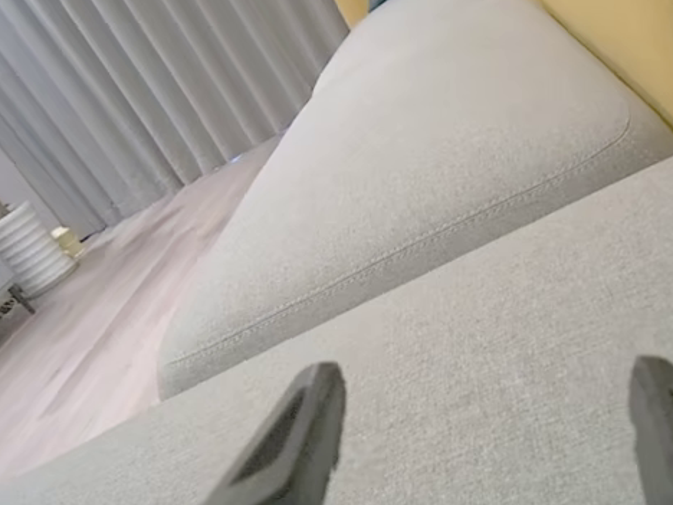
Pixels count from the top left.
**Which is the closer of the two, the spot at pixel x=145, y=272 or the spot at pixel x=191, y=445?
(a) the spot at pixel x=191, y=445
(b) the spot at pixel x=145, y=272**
a

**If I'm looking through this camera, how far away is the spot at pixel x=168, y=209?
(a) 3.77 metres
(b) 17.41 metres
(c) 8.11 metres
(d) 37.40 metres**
a

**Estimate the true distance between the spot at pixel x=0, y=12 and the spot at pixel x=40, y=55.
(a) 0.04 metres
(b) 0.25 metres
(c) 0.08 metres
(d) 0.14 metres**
b

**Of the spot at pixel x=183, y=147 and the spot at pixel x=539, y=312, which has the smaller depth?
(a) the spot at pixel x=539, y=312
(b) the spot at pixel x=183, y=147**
a

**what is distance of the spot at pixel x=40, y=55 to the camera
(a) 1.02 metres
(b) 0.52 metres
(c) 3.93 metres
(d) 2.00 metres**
c

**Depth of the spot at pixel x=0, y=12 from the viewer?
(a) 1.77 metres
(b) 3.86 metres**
b

